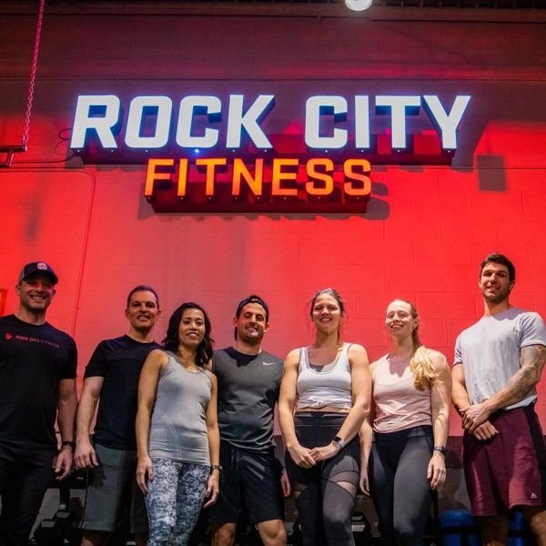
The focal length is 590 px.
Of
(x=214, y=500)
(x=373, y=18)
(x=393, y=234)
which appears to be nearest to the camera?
(x=214, y=500)

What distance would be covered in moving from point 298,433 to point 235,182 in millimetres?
2491

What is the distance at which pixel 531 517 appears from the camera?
276 cm

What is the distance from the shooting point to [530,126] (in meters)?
5.21

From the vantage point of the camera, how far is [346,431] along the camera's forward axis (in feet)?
9.22

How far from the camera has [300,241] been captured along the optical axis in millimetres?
4812

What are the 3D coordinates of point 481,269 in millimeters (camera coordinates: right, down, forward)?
(1190, -18, 3387)

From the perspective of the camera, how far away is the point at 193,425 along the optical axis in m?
2.80

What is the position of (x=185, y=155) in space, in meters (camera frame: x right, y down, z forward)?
(-0.76, -1.03, 5.17)

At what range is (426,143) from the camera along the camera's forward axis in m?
5.18

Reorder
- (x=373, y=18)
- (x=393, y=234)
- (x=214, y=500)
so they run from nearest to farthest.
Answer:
1. (x=214, y=500)
2. (x=393, y=234)
3. (x=373, y=18)

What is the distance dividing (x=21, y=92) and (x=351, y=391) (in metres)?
4.36

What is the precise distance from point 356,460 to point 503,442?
74 cm

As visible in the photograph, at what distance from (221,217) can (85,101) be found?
1661 millimetres

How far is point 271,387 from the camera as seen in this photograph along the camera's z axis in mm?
3119

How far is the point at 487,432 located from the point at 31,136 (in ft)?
14.7

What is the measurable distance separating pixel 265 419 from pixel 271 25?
4.13 metres

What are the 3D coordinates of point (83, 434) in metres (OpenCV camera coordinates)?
(-0.98, 0.83, 3.06)

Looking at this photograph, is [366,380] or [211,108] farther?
[211,108]

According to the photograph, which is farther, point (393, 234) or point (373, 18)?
point (373, 18)

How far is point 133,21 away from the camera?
582cm

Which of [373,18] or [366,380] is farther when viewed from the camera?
[373,18]

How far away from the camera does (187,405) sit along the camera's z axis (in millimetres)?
2844
